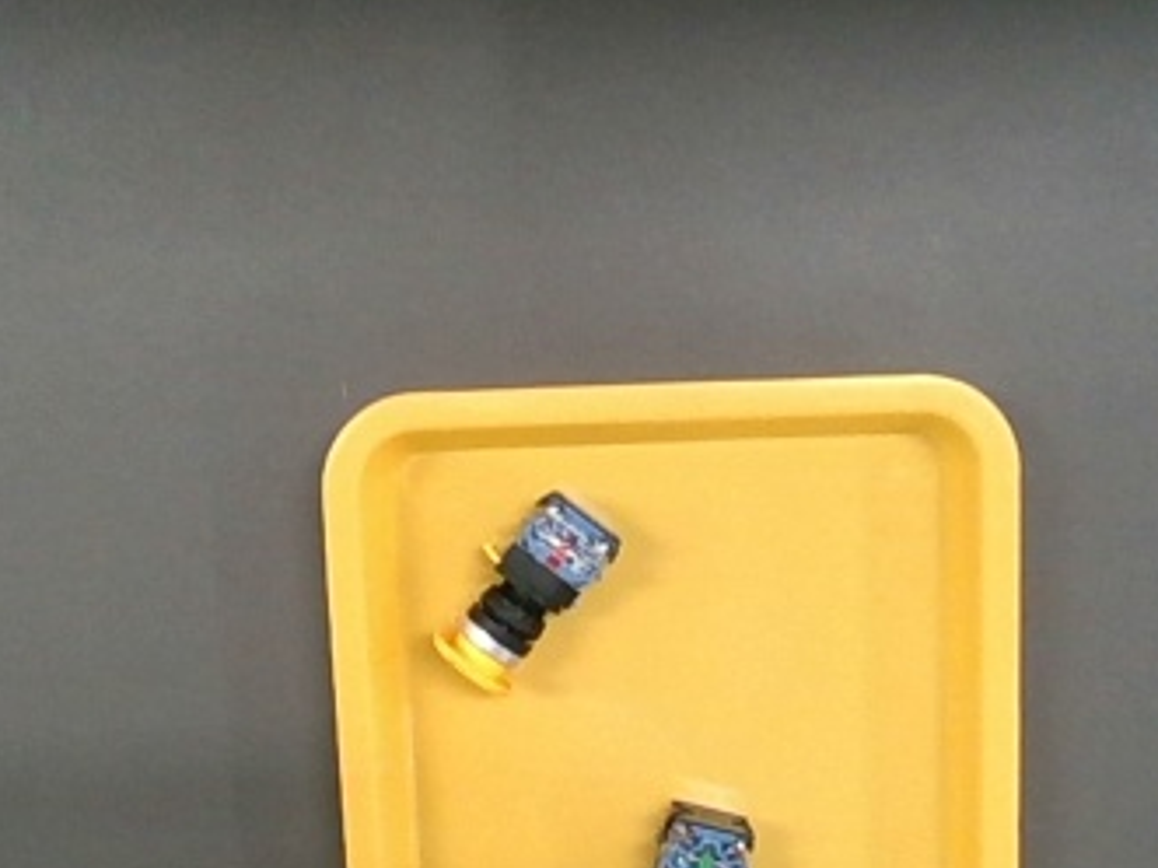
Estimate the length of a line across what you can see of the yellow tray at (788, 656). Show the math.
Actual span ~ 26.5 cm
Edge pixels: (345, 803), (1016, 782)
Span in pixels = sqrt((1016 - 345)**2 + (803 - 782)**2) = 671 px
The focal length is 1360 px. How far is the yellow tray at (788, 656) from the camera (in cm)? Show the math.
Depth = focal length * actual span / span in pixels = 1360 * 26.5 / 671 = 53.7 cm
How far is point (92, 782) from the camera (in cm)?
57.2
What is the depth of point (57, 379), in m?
0.549
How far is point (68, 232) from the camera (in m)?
0.541
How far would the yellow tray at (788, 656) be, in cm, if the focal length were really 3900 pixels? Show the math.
Depth = focal length * actual span / span in pixels = 3900 * 26.5 / 671 = 154.0 cm
